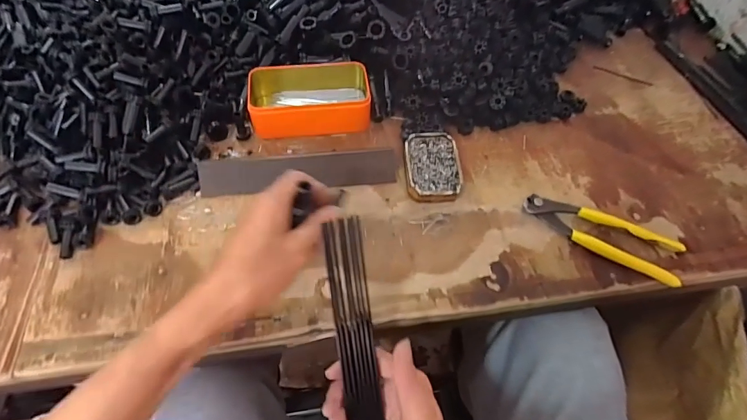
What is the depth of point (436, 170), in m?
0.473
